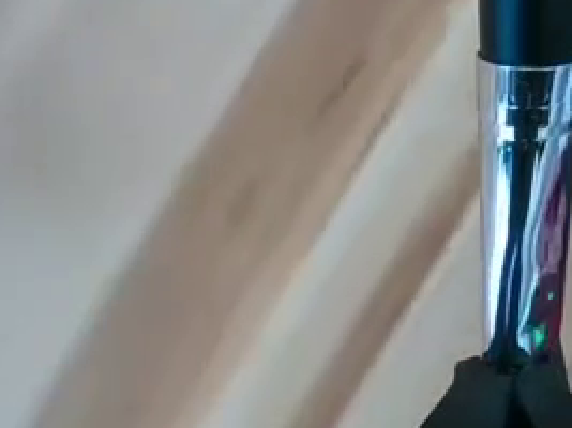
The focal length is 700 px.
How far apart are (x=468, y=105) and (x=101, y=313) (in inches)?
4.79

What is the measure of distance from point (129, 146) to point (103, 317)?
44mm

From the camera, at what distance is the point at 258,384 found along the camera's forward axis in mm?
209

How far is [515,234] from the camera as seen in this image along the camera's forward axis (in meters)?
0.088

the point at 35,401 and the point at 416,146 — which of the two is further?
the point at 416,146

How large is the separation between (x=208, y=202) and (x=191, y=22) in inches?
1.75

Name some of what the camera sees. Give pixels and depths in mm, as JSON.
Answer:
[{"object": "makeup brush", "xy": [523, 144], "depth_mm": 83}, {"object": "silver ferrule", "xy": [515, 326], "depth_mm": 92}]

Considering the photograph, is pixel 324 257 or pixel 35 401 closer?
pixel 35 401

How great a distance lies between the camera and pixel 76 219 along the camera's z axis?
182 millimetres

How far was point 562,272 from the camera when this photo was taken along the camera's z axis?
9.2cm

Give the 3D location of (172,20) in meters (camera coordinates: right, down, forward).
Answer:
(-0.025, -0.046, 0.180)

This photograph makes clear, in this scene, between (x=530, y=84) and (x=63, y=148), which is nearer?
(x=530, y=84)

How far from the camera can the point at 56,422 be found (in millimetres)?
190

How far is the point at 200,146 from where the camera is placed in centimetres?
18.9

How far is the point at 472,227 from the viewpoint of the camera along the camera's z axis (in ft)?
0.744

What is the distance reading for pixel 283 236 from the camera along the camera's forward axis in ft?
0.664

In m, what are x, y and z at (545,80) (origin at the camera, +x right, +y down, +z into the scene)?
(0.030, -0.016, 0.078)
